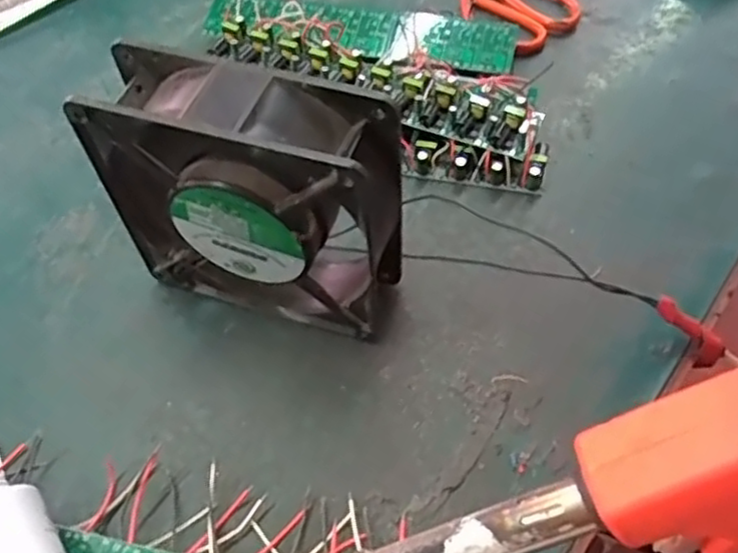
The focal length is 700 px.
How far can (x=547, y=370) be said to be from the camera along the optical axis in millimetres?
321

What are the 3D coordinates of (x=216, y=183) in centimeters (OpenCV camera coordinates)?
(-5.9, -3.6, 27.1)

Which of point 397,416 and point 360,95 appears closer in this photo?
point 360,95

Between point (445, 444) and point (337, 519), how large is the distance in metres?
0.056

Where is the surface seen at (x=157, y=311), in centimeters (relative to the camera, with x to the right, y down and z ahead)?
(-10.4, 1.7, 34.4)

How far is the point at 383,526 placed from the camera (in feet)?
0.915

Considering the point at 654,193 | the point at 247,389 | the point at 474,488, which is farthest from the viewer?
the point at 654,193

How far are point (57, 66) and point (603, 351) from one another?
38.8 centimetres

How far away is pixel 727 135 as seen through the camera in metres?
0.404

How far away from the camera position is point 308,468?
0.293 metres

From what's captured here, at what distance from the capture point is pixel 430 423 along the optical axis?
306mm

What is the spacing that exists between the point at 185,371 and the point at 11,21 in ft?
1.061

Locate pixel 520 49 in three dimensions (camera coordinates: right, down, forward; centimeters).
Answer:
(9.8, -14.7, 44.9)

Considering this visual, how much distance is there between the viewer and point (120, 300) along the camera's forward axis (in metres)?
0.349

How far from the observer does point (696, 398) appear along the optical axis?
0.178 metres

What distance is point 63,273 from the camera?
0.361 m

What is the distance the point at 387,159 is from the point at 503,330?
4.23 inches

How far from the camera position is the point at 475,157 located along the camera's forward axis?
0.388 m

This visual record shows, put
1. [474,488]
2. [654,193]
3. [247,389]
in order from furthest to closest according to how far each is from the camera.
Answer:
[654,193] → [247,389] → [474,488]

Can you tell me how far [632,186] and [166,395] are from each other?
26.7 cm

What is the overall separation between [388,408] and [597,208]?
161mm

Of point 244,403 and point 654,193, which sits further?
point 654,193

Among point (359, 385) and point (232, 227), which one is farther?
point (359, 385)
